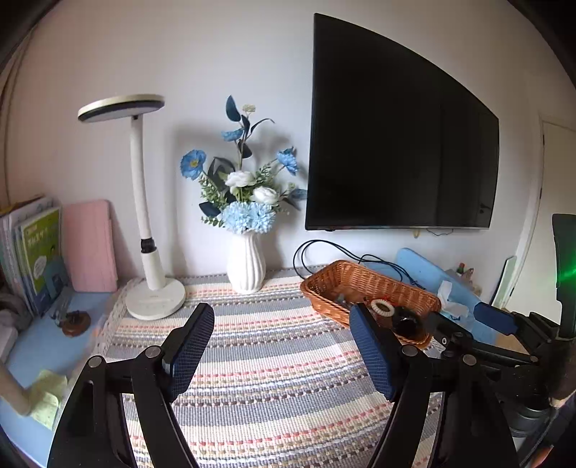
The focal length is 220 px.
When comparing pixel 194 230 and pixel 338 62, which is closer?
pixel 338 62

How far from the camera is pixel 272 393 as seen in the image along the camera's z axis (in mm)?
293

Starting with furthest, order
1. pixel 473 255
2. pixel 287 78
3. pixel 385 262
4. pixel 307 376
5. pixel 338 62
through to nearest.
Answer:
1. pixel 473 255
2. pixel 385 262
3. pixel 287 78
4. pixel 338 62
5. pixel 307 376

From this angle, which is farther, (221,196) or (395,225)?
(395,225)

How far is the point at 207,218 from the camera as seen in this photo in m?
0.461

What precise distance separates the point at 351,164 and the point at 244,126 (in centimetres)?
25.0

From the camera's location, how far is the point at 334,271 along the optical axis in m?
0.554

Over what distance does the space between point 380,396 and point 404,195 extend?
0.491 metres

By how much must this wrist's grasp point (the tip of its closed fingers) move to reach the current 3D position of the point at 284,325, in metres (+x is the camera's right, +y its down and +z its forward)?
(0.003, 0.129, 0.312)

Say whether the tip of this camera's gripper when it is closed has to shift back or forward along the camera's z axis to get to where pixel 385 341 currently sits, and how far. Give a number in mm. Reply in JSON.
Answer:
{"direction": "back", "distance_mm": 46}

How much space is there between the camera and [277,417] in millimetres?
253

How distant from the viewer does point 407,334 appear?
0.369m

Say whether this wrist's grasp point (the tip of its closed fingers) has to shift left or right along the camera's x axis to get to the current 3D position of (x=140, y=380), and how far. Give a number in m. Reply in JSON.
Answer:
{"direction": "left", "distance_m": 0.051}

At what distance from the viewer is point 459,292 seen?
0.431 metres

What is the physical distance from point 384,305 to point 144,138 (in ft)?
2.251

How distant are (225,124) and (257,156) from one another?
0.379 ft

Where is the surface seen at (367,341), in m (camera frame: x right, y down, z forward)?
(0.039, 0.044, 0.092)

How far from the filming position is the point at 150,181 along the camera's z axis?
1.543 feet

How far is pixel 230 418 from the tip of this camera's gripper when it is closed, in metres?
0.253

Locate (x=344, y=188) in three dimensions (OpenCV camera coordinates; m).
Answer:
(0.141, -0.133, 0.487)

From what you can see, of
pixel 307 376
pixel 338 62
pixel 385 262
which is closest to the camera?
pixel 307 376

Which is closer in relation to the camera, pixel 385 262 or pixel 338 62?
pixel 338 62

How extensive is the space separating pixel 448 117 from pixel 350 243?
54.7 cm

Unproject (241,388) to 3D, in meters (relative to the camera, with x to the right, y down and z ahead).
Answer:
(-0.066, 0.225, 0.296)

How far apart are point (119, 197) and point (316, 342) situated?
58.6cm

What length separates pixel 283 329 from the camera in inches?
16.90

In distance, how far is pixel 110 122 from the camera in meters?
0.374
